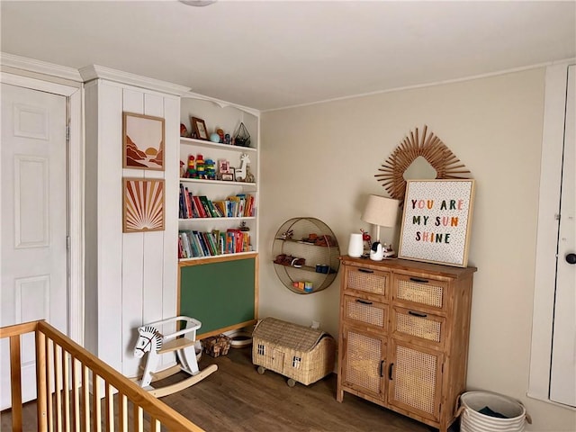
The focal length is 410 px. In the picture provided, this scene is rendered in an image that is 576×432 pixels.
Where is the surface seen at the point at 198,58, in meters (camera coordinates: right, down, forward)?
(-0.55, -0.96, 2.54)

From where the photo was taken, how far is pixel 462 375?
9.02ft

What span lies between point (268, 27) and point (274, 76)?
82 centimetres

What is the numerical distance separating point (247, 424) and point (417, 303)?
4.43 ft

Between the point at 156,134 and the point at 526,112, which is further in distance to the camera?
the point at 156,134

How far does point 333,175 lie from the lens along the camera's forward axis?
11.6 ft

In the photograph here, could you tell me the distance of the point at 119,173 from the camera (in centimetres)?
297

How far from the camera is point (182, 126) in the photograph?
11.7ft

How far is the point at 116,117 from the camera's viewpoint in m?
2.93

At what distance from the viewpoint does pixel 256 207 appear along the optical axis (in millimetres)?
4133

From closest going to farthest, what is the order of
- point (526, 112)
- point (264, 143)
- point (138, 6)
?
point (138, 6) < point (526, 112) < point (264, 143)

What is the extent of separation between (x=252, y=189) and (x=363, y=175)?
4.16ft

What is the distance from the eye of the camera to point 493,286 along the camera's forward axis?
8.93 feet

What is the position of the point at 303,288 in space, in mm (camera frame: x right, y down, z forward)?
(138, 635, 3635)

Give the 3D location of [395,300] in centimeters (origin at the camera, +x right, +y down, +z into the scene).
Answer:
(71, 56, 274)

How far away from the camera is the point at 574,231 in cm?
242

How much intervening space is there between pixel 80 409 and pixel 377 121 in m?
3.02

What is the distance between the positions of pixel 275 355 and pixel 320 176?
5.07 feet

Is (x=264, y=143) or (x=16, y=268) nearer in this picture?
(x=16, y=268)

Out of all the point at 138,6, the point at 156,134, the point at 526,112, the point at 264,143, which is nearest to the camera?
the point at 138,6

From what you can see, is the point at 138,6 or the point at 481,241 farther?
the point at 481,241

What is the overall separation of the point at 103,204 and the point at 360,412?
2303 millimetres

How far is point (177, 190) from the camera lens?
335 cm
